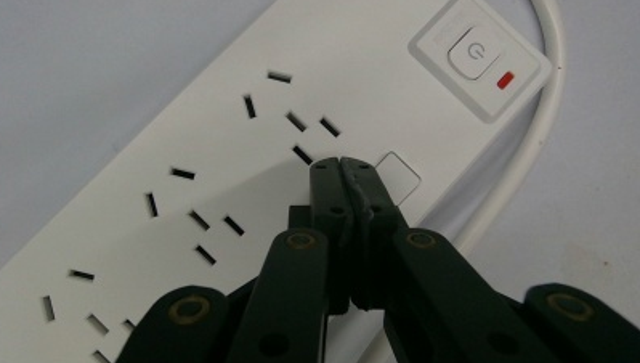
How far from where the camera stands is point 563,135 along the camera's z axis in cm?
14.2

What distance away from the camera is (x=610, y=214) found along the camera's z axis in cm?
14.1

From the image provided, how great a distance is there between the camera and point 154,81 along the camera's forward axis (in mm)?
135

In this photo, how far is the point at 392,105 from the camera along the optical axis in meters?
0.114

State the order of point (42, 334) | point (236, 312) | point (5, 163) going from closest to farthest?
1. point (236, 312)
2. point (42, 334)
3. point (5, 163)

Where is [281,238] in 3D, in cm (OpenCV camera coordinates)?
(-0.8, 1.2, 7.3)

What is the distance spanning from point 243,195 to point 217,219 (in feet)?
0.036

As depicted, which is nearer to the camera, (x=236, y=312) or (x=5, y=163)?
(x=236, y=312)

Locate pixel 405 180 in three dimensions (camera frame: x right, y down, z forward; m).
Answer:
(0.027, 0.000, 0.111)

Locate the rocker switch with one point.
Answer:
(477, 52)

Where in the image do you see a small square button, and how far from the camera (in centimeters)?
(396, 175), 11.1 centimeters

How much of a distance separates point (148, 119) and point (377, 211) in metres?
0.101

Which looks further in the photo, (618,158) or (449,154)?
(618,158)

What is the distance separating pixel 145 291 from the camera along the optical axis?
0.106 meters

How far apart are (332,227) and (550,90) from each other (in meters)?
0.116

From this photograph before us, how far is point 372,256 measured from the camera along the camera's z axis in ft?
0.255

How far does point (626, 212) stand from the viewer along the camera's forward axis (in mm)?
141

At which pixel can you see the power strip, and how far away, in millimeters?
(175, 145), 110 millimeters

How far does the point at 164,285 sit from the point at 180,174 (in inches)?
1.37

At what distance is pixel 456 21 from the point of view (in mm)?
116
